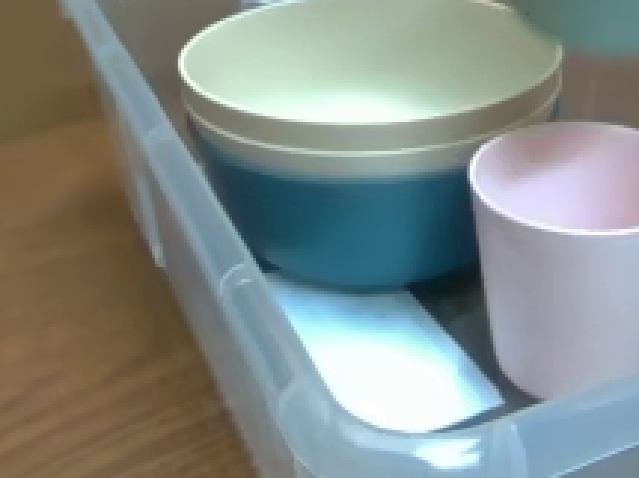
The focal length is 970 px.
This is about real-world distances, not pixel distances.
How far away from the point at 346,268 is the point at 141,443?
0.348 feet

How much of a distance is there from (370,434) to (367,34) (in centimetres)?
33.0

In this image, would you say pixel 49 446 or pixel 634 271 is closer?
pixel 634 271

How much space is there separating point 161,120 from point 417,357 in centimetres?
15.4

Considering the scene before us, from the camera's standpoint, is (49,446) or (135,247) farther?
(135,247)

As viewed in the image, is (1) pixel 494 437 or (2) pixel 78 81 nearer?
(1) pixel 494 437

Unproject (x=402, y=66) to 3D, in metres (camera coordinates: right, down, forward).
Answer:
(0.041, -0.085, 0.472)

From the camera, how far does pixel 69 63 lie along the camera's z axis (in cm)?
59.8

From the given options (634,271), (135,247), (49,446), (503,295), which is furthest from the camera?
(135,247)

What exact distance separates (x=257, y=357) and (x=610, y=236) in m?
0.14

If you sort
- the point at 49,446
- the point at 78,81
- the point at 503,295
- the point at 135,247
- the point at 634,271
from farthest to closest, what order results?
the point at 78,81, the point at 135,247, the point at 49,446, the point at 503,295, the point at 634,271

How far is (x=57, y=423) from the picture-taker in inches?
14.85

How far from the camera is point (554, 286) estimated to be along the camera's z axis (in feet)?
1.00

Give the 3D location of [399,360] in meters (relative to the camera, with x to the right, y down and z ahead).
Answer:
(0.032, 0.048, 0.384)

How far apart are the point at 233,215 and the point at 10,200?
180 millimetres

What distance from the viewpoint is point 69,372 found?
403 mm

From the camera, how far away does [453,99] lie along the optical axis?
1.517ft

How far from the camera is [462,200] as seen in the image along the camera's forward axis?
38.0 cm

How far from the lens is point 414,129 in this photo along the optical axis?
35.2 cm

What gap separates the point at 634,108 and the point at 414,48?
0.12 m

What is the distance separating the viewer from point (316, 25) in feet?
1.54

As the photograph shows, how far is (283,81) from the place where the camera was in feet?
1.50

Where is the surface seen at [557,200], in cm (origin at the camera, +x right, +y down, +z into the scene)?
(8.6, -1.4, 34.6)
